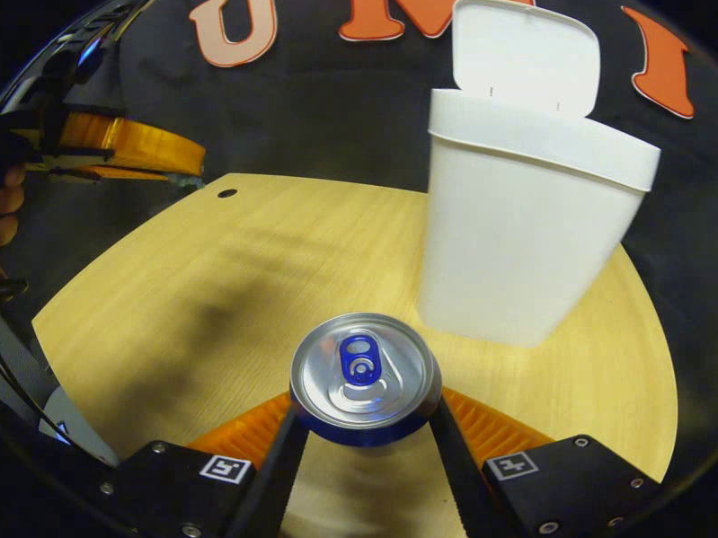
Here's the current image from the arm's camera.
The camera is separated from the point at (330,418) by ten centimetres.
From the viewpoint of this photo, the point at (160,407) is twenty-four centimetres away.
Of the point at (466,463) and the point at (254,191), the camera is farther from the point at (254,191).
